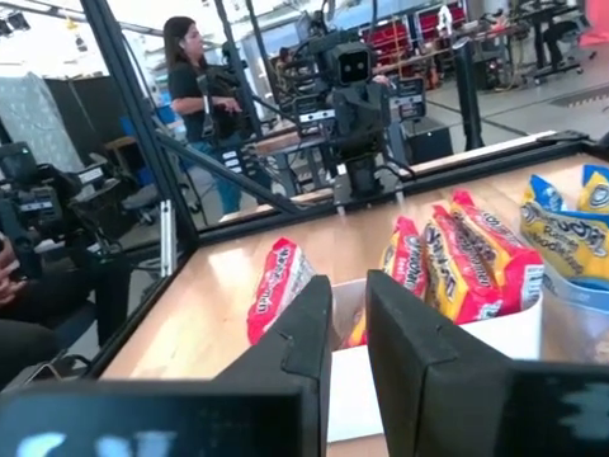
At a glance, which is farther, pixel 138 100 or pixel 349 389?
pixel 138 100

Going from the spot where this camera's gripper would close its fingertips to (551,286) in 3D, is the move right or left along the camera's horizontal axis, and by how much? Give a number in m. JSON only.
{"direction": "right", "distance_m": 0.171}

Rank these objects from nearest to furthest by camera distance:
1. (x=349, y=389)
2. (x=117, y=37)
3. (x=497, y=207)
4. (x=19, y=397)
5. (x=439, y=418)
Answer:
(x=19, y=397)
(x=439, y=418)
(x=349, y=389)
(x=497, y=207)
(x=117, y=37)

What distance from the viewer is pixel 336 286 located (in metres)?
0.391

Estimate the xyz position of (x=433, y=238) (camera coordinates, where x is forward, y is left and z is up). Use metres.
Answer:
(0.330, -0.103, -0.008)

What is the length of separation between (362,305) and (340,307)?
0.068 feet

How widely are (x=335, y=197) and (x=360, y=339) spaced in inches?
20.76

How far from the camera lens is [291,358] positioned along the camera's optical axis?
64mm

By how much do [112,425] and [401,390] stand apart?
56 mm

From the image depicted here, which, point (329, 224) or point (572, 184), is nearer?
point (572, 184)

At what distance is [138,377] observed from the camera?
1.470 ft

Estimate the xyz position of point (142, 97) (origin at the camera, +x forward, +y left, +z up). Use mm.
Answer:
(719, 285, 231)

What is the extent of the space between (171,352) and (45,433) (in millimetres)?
480

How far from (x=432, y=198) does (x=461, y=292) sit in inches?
18.06

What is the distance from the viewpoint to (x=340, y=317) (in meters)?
0.396

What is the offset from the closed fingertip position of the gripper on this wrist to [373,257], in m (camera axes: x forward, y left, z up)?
(0.450, -0.084, -0.020)

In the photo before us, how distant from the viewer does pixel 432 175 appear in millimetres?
768

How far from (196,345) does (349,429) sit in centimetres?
23.9

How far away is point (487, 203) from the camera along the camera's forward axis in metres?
0.606

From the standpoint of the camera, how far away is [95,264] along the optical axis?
33.77 inches

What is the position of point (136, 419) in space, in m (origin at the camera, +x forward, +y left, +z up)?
(0.035, 0.014, -0.016)

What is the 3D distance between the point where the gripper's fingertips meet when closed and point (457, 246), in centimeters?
21.5

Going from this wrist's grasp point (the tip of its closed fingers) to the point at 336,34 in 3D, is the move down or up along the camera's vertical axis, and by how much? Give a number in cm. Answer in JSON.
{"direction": "up", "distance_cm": 30.4}

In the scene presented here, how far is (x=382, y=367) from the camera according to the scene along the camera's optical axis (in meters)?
0.087

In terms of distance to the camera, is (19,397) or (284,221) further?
(284,221)

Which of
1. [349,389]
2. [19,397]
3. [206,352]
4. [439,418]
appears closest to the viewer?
[19,397]

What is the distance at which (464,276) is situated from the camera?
0.870 ft
